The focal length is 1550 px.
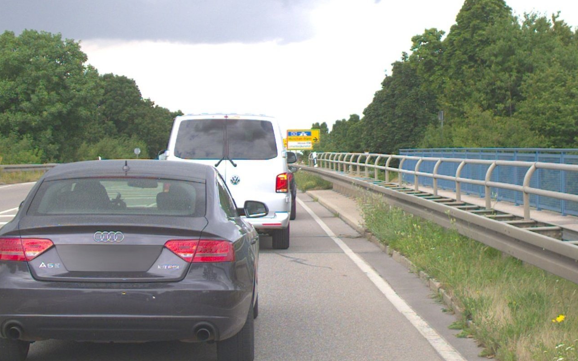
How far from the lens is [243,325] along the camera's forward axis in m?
9.76

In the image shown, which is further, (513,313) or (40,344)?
(513,313)

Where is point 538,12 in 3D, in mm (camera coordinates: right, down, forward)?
(9152, -6101, 56852)

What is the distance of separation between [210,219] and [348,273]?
28.2 ft

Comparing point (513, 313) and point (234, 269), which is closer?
point (234, 269)

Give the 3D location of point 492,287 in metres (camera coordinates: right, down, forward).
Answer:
(1.81, 0.94, 13.85)

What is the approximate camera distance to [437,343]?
12045mm

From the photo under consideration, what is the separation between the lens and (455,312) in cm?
1402

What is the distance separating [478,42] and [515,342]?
4864cm

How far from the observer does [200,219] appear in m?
10.0

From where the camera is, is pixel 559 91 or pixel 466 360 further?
pixel 559 91

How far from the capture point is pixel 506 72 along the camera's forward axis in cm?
5668

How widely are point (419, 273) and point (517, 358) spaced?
8.17 meters

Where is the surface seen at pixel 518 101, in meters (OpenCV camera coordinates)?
(8.56, -2.94, 57.99)

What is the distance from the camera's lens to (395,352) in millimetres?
11481

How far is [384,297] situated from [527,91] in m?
43.7

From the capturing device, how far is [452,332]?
41.8 ft

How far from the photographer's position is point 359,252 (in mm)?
21904

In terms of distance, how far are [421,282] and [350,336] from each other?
4.99 metres

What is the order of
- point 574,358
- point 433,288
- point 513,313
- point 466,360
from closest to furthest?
point 574,358
point 466,360
point 513,313
point 433,288

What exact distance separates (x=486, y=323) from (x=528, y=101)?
4494 centimetres

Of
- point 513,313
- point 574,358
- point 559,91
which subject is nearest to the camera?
point 574,358

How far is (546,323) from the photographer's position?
10965 mm
